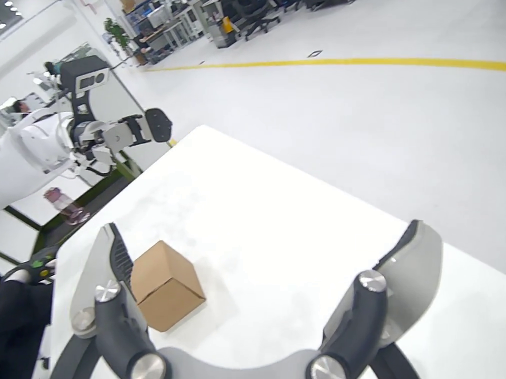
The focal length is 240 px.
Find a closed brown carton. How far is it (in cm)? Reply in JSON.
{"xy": [166, 282], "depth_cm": 31.0}
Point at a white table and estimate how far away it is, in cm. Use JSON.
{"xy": [486, 331], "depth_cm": 19.7}
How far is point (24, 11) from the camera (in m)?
4.342
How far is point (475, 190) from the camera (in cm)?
86.8
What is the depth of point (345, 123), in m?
1.444
